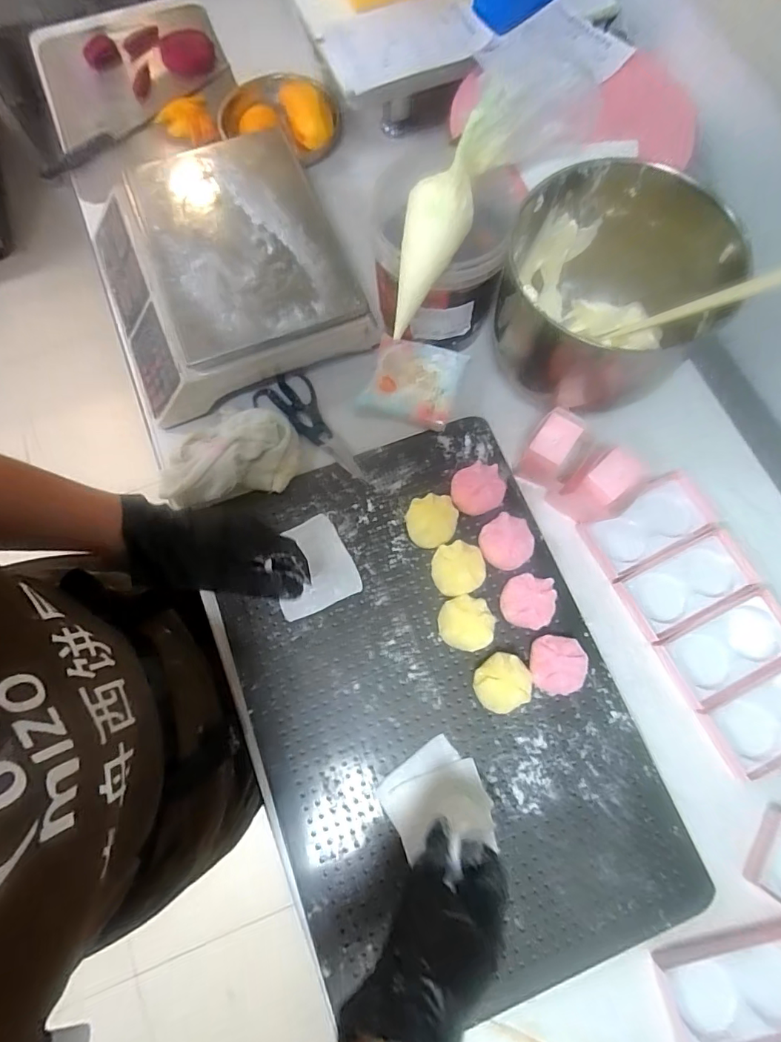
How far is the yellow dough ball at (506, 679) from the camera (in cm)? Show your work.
Edge pixels: (502, 651), (502, 715)
Actual size ≈ 7.0 cm
Size in the image = 715 − 651 = 64 px
Focal length ≈ 490 px
Distance = focal length × actual size ÷ size in the image = 490 × 7.0 ÷ 64 = 53.6 cm
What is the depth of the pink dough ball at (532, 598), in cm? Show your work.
Edge pixels: (499, 602), (556, 602)
Actual size ≈ 6.6 cm
Size in the image = 556 − 499 = 57 px
Distance = focal length × actual size ÷ size in the image = 490 × 6.6 ÷ 57 = 56.7 cm
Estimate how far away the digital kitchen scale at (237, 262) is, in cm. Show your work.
Edge pixels: (176, 154), (268, 379)
Actual size ≈ 32.9 cm
Size in the image = √((268 − 176)² + (379 − 154)²) = 243 px
Distance = focal length × actual size ÷ size in the image = 490 × 32.9 ÷ 243 = 66.3 cm
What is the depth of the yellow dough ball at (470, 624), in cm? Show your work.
Edge pixels: (437, 624), (495, 624)
Actual size ≈ 6.7 cm
Size in the image = 495 − 437 = 58 px
Distance = focal length × actual size ÷ size in the image = 490 × 6.7 ÷ 58 = 56.6 cm
